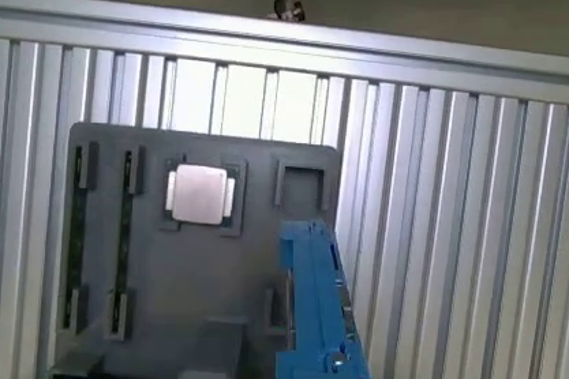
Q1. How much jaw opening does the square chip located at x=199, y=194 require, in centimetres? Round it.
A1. 5 centimetres.

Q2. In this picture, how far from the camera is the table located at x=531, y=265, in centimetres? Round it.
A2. 43 centimetres.

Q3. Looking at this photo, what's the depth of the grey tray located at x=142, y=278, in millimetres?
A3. 409 millimetres.

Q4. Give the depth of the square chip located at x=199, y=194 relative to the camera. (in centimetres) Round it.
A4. 39 centimetres.

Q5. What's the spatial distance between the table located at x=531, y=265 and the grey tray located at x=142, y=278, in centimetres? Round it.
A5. 31 centimetres.

